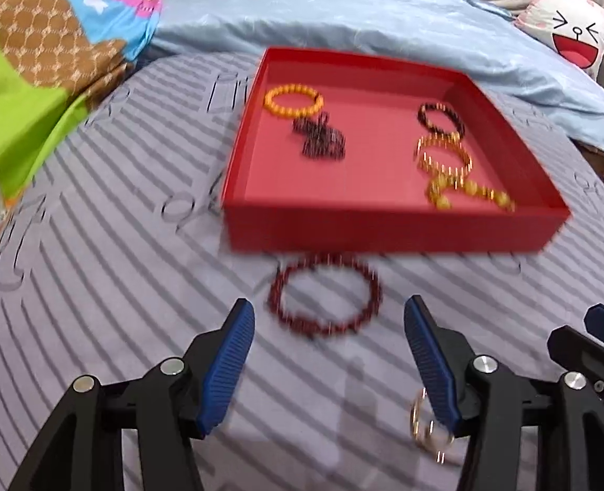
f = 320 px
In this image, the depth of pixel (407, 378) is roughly 16 cm.
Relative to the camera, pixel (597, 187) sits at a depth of 28 cm.
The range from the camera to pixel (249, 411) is 15 cm.
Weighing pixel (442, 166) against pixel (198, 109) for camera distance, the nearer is pixel (442, 166).
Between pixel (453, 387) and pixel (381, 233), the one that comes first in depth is pixel (453, 387).
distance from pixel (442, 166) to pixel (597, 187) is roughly 25 cm
